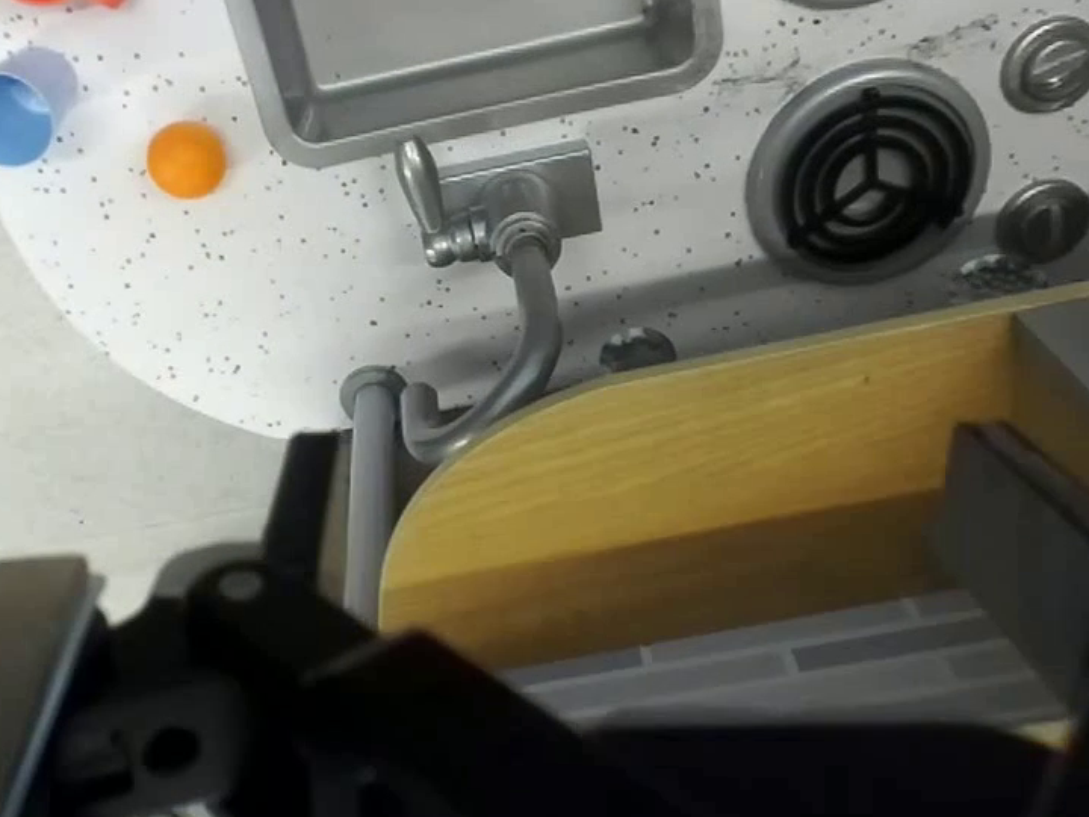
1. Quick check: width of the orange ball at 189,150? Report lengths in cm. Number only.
4.2
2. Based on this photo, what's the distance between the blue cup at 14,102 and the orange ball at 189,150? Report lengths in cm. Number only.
8.8
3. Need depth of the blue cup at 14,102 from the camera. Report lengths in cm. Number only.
55.7
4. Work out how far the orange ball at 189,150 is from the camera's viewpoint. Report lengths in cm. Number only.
58.8
